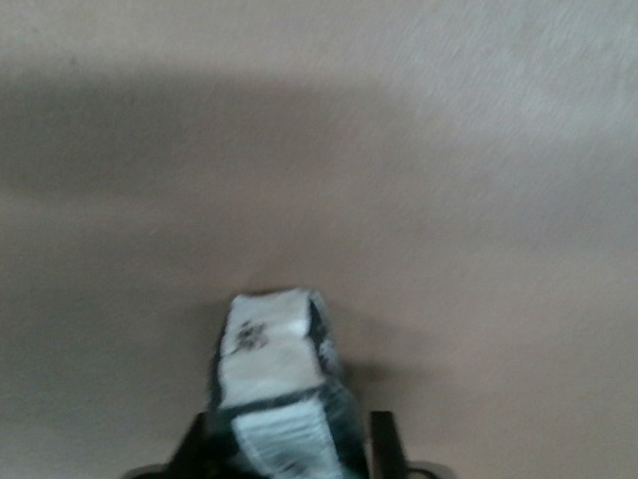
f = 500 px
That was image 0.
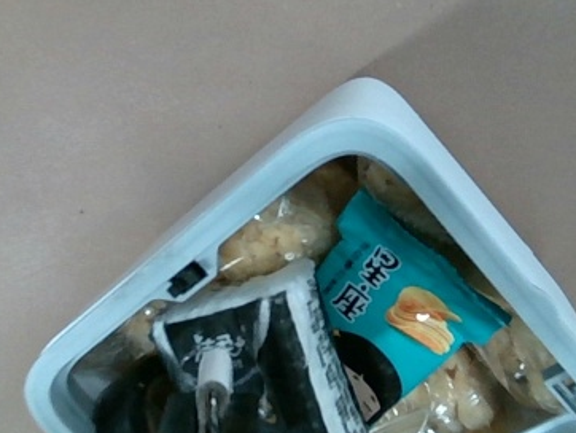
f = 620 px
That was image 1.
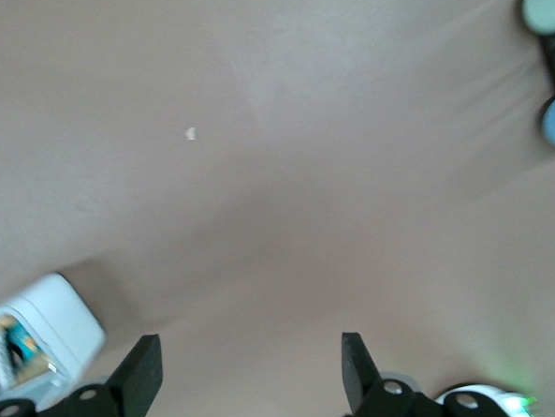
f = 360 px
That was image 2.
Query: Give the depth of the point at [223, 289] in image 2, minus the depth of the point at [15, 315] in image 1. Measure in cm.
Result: 25.0 centimetres
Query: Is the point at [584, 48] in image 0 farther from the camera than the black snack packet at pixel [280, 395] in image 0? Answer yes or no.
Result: Yes
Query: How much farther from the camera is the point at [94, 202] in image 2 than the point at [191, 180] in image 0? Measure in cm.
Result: 40.1 centimetres
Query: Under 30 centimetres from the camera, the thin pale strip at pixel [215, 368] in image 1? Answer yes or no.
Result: Yes
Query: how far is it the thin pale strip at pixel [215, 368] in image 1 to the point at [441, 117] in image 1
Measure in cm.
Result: 15.4 centimetres
